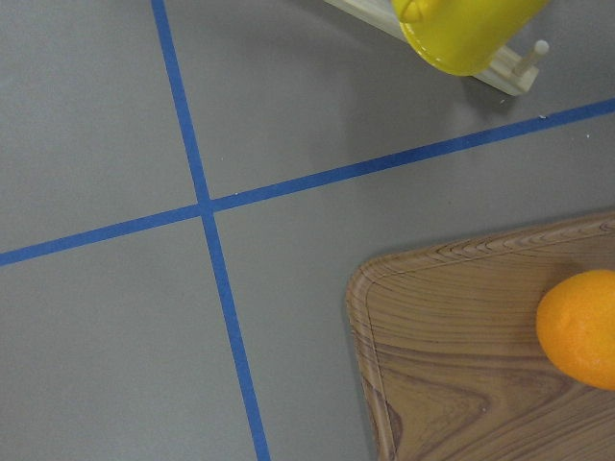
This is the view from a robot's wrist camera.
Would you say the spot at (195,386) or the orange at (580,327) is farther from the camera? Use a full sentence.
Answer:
In terms of distance to the camera, between the spot at (195,386) and the orange at (580,327) the larger belongs to the spot at (195,386).
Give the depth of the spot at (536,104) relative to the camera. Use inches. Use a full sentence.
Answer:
From the lens, the spot at (536,104) is about 13.3 in away.
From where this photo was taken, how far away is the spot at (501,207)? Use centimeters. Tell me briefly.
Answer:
The spot at (501,207) is at a depth of 33.8 cm.
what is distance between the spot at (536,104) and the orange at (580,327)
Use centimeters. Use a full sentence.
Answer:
Between the spot at (536,104) and the orange at (580,327), the distance is 16.9 cm.
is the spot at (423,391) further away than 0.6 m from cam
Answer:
No.
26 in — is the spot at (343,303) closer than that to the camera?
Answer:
Yes.
